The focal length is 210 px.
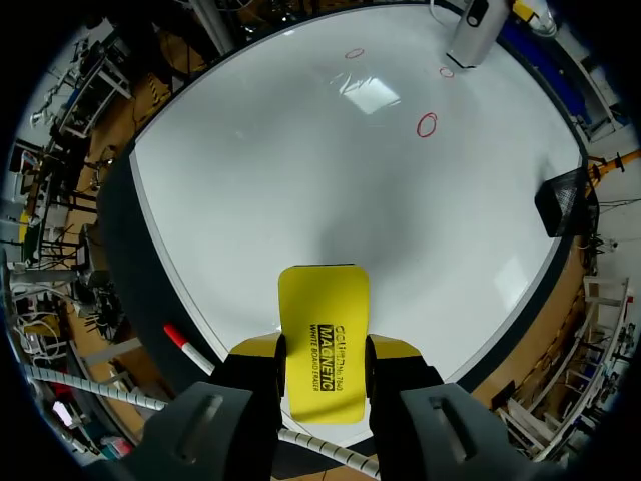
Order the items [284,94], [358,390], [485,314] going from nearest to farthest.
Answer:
[358,390], [485,314], [284,94]

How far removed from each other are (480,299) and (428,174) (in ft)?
0.51

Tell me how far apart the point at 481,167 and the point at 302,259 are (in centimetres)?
24.1

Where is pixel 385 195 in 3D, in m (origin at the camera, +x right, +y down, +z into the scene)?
(0.059, -0.049, 0.201)

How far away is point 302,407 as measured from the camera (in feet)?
0.36

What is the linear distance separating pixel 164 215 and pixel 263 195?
14.5 centimetres

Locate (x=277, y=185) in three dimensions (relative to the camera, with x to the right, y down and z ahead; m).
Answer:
(-0.049, -0.061, 0.207)

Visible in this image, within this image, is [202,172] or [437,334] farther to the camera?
[202,172]

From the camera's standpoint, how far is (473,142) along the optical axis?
199 millimetres

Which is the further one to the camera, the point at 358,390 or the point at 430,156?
the point at 430,156

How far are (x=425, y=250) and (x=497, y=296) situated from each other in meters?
0.12

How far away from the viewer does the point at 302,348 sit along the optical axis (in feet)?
0.38

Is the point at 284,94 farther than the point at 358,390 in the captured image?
Yes

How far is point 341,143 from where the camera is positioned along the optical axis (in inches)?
8.12

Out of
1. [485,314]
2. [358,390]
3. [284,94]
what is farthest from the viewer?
[284,94]

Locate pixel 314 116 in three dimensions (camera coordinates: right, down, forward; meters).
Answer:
(-0.012, -0.147, 0.210)

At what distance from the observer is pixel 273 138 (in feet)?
0.69

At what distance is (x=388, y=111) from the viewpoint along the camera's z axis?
206 millimetres

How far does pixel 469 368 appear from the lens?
0.18 m

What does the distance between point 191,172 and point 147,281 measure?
6.37 inches

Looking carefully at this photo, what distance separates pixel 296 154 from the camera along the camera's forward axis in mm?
208

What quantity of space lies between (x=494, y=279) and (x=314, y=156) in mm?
250

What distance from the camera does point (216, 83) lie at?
22.3 centimetres
